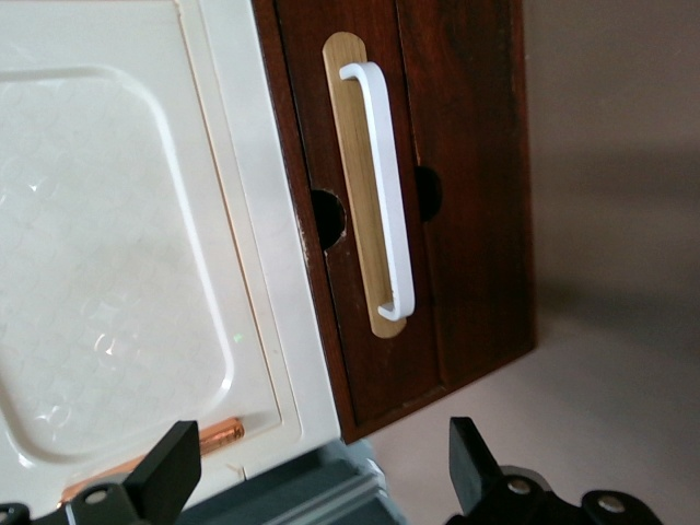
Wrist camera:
Question: closest to cam between the spot at pixel (x=421, y=315) and the spot at pixel (x=168, y=25)?
Answer: The spot at pixel (x=168, y=25).

Question: Tell me how far into the scene the spot at pixel (x=217, y=206) sits, measured from the camera. Answer in cm.
Answer: 24.7 cm from the camera.

Question: Not the pixel distance, the real one: how far is the spot at pixel (x=59, y=46) from the spot at pixel (x=461, y=27) (cm)?
Answer: Roughly 23.8 cm in a straight line.

Question: From this vantage point, how far off is the spot at pixel (x=461, y=27) (cm)?
Answer: It's about 28.9 cm away.

